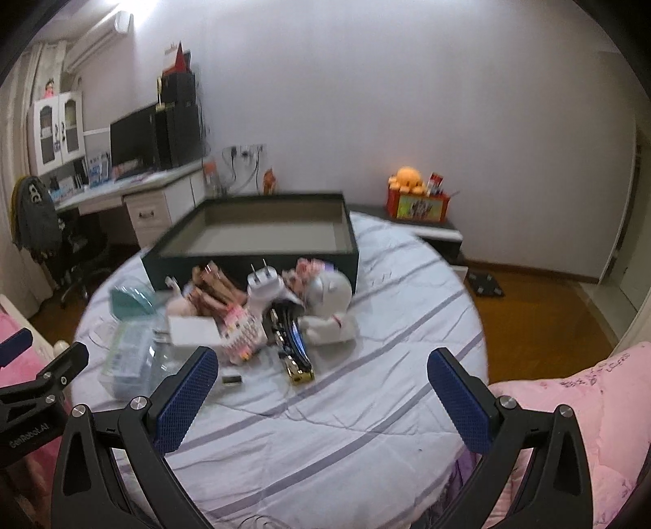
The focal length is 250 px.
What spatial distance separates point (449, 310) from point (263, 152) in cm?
142.3

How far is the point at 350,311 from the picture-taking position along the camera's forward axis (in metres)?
0.269

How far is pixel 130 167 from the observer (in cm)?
130.8

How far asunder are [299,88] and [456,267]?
4.289ft

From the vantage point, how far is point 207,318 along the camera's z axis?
23.4 centimetres

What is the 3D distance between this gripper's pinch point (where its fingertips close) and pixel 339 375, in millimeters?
88

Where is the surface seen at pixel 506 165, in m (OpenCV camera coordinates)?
(1.210, -0.741, 1.179)

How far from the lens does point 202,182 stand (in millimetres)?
1303

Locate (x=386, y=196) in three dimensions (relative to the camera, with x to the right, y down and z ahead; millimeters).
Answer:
(400, -500, 1434)

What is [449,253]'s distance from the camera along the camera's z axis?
1198 mm

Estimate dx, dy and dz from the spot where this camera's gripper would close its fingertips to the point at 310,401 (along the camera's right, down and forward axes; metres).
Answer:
(-0.009, 0.061, 0.053)

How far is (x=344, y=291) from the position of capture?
22.2 centimetres

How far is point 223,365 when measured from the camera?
210 mm

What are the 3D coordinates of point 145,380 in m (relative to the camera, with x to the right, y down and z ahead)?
(-0.150, 0.087, 0.164)

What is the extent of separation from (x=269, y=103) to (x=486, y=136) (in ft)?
4.329

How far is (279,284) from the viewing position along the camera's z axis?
0.247 meters

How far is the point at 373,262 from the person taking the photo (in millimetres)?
350

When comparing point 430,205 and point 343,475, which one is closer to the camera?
point 343,475

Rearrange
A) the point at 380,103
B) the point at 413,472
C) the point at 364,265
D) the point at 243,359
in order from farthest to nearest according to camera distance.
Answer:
the point at 380,103 → the point at 364,265 → the point at 243,359 → the point at 413,472

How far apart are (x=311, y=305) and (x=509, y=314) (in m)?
1.537

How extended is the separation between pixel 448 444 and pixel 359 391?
0.088 meters

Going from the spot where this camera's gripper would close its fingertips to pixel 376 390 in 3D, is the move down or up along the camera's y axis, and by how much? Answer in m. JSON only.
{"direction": "down", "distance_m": 0.055}

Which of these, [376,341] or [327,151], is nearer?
[376,341]

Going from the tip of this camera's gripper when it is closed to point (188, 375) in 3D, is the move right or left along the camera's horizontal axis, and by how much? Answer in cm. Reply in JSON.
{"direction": "left", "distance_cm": 5.1}

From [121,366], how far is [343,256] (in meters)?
0.251

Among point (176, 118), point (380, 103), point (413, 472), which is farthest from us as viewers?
point (380, 103)

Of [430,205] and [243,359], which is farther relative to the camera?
[430,205]
